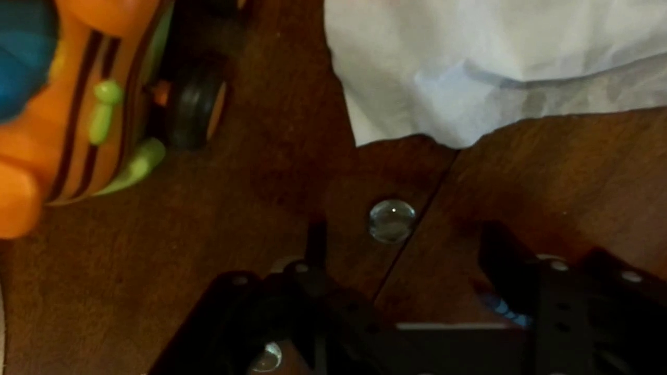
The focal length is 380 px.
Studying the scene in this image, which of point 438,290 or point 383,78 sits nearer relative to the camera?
point 383,78

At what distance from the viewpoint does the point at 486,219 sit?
172 mm

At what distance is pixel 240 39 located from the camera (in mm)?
131

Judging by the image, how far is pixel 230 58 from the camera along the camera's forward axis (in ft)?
0.44

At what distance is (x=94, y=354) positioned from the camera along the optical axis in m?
0.19

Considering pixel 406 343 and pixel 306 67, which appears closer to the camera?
pixel 406 343

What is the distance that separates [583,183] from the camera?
0.552 feet

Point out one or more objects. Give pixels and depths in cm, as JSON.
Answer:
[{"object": "crumpled white sheet", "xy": [484, 62], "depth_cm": 12.5}, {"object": "orange toy vehicle", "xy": [104, 114], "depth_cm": 9.4}]

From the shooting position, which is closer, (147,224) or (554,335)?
(554,335)

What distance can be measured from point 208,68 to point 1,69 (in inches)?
1.91

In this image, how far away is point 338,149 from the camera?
15.2 centimetres

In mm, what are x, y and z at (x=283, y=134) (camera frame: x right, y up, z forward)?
(-20, 22, 147)

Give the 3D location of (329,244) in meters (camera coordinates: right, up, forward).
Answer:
(-0.003, -0.024, 0.171)

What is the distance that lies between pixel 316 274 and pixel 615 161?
14.0 cm

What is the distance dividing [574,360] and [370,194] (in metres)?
0.10

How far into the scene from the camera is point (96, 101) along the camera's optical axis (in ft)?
0.30

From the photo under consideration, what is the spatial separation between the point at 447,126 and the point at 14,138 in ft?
0.41

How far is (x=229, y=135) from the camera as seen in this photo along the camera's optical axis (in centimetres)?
14.5
